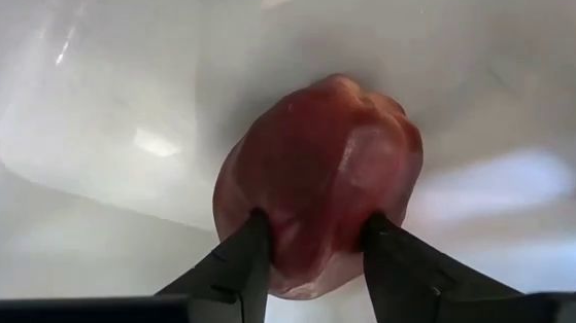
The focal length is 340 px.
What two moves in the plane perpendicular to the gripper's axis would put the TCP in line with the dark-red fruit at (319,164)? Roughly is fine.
left by 3 mm, up by 26 mm
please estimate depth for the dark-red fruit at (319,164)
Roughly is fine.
roughly 91 mm
